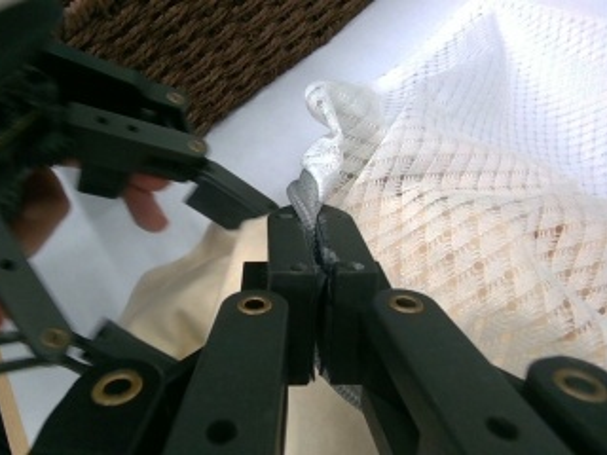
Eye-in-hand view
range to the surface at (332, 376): 8 cm
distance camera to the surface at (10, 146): 12 cm
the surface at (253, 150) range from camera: 29 cm
